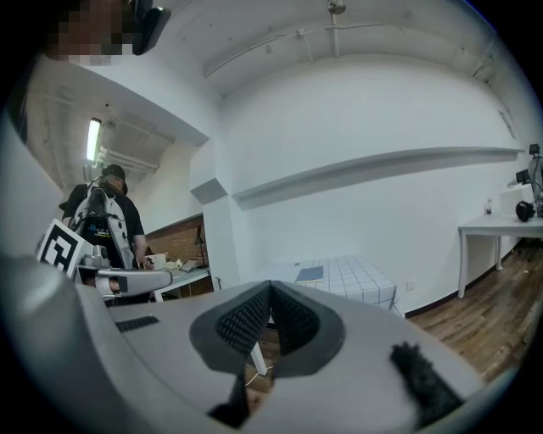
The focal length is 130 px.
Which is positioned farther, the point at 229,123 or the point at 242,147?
the point at 229,123

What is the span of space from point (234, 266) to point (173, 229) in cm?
156.4

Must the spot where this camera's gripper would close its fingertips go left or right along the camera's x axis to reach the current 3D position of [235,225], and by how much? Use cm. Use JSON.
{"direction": "left", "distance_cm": 34.8}

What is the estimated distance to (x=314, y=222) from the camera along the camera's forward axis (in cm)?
105.0

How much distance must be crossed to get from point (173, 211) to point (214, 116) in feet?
4.802

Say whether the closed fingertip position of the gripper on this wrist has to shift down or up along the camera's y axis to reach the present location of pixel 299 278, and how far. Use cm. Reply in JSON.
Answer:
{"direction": "down", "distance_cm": 30.3}

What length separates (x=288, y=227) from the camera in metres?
1.132

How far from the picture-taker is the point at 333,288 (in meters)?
0.493

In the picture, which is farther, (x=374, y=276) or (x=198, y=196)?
(x=198, y=196)

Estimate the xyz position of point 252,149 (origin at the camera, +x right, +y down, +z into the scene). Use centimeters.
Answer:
(-20.0, -64.4, 114.2)

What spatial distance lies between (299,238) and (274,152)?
2.583 feet

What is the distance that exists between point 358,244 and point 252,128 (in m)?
1.471

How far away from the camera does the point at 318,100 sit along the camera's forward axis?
3.036ft

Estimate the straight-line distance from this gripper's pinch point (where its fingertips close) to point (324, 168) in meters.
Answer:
1.014

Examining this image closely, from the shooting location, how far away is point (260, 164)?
1094mm

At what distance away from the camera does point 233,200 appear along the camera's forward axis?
1226 millimetres

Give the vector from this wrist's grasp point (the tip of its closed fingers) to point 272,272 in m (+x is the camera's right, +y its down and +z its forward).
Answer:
(0.003, 0.363, 0.798)

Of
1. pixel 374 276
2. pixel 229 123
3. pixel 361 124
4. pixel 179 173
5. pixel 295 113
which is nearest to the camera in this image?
pixel 374 276

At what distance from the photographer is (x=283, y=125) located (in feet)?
3.399

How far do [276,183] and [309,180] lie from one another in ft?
0.961

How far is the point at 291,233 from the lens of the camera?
1.121 meters

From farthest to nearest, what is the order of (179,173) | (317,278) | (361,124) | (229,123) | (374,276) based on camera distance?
(179,173), (229,123), (361,124), (317,278), (374,276)

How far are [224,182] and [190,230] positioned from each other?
1.039 m

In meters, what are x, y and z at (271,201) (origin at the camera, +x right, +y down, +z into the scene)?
(-0.021, -0.144, 1.208)

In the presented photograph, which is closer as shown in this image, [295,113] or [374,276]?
[374,276]

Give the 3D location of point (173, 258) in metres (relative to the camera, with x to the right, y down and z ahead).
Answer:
(-1.743, 0.743, 1.851)

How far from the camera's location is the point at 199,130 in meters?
1.060
